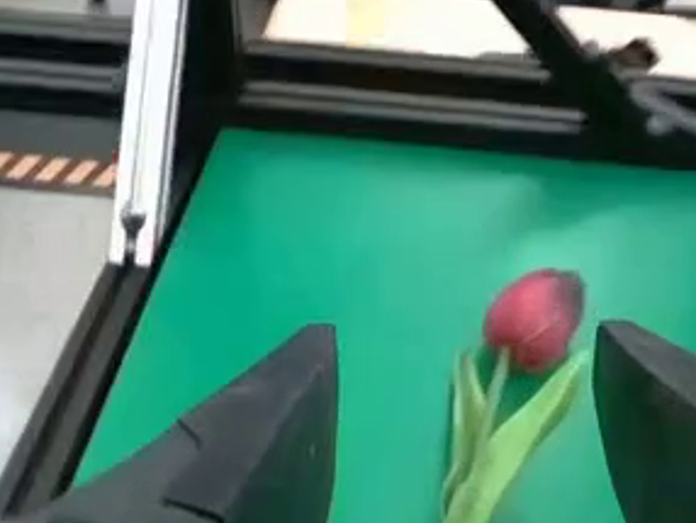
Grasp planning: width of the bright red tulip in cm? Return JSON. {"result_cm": 3.2}
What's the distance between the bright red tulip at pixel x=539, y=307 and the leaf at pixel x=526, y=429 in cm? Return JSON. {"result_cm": 5.7}
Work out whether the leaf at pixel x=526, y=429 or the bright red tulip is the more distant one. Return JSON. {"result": "bright red tulip"}
